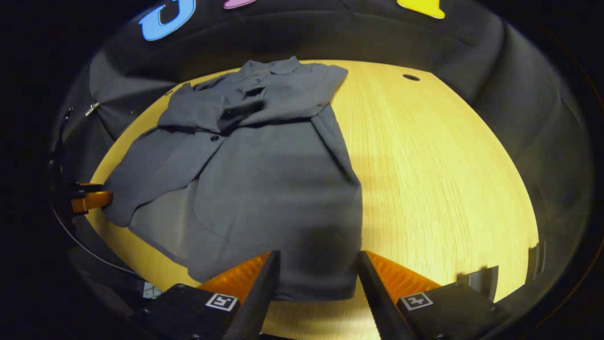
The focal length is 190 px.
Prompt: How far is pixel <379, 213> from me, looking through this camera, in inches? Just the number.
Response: 6.7

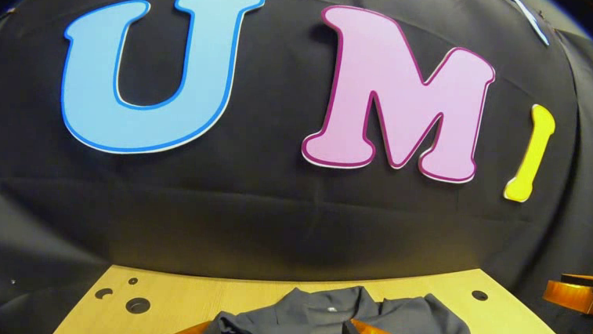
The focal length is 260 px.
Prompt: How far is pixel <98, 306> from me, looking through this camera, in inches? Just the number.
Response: 12.3

